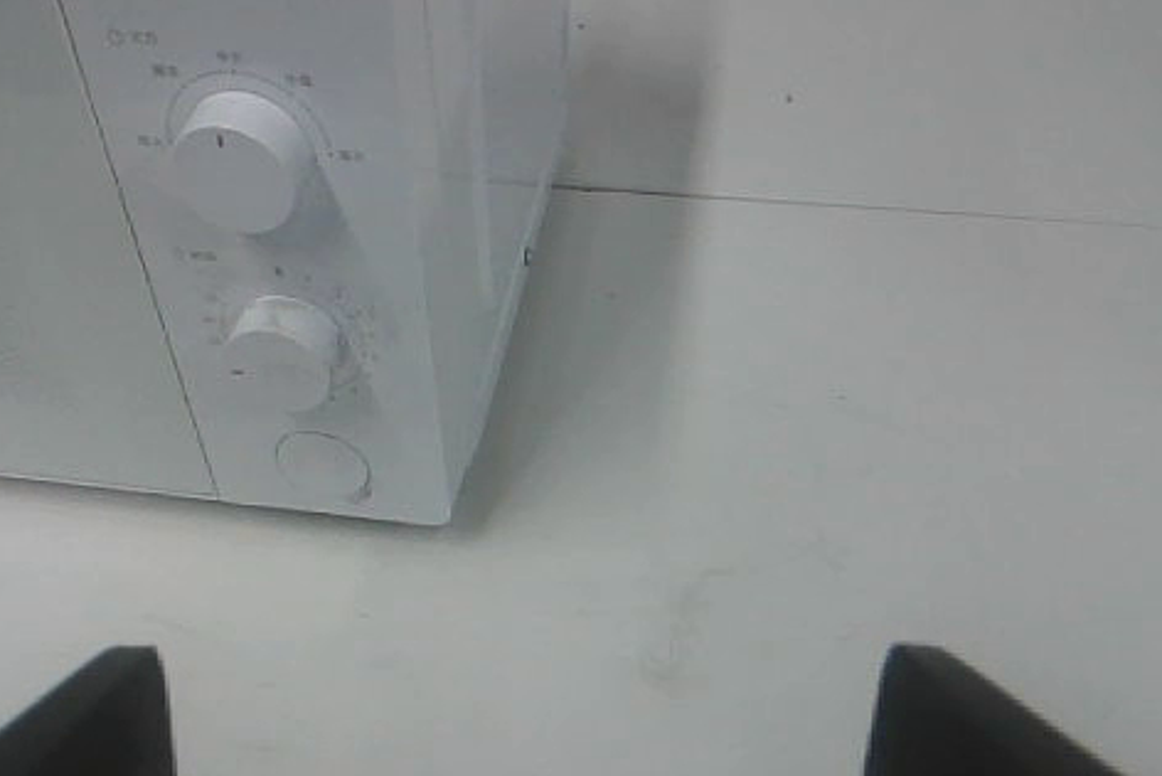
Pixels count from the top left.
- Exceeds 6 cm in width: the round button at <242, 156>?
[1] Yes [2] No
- [2] No
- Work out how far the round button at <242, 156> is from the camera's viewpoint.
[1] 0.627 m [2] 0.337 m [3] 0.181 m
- [2] 0.337 m
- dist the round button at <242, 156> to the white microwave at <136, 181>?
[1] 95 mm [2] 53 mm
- [2] 53 mm
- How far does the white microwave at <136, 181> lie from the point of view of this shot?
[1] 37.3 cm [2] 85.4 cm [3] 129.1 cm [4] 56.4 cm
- [1] 37.3 cm
